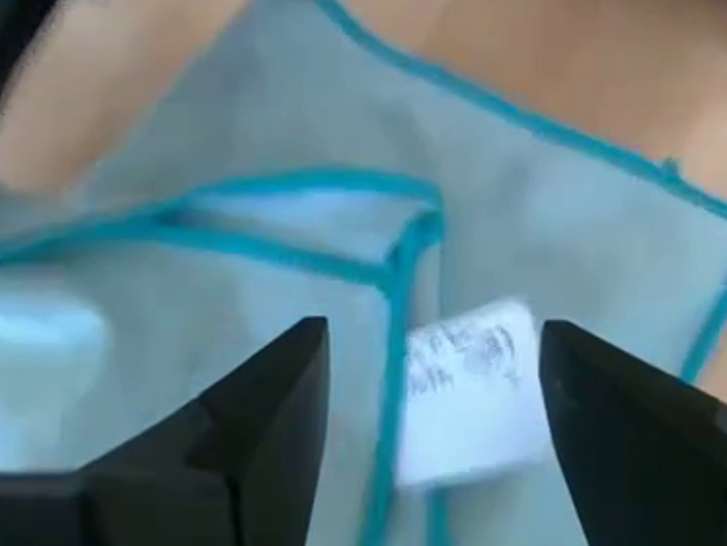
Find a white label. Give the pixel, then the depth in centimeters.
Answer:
(464, 369), 17.4 centimeters

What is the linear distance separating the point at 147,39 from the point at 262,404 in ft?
0.683

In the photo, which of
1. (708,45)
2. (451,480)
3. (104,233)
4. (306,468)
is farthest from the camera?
(708,45)

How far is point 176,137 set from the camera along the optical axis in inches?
8.66

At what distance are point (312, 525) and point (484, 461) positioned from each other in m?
0.046

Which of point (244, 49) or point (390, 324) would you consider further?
point (244, 49)

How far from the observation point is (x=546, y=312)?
0.602 ft

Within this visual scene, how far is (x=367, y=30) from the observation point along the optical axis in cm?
23.9

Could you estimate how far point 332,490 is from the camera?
164 millimetres

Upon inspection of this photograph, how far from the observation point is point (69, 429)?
0.567 ft

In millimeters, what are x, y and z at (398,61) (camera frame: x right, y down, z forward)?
(13, -77, 230)

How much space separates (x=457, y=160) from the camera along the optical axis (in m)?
0.209

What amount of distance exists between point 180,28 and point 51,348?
0.134m

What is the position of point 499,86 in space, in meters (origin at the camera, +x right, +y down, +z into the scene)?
(0.048, -0.066, 0.223)

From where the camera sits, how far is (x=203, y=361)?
7.14 inches

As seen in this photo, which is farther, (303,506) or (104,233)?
(104,233)

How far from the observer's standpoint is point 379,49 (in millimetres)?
233

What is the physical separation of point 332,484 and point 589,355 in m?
0.093
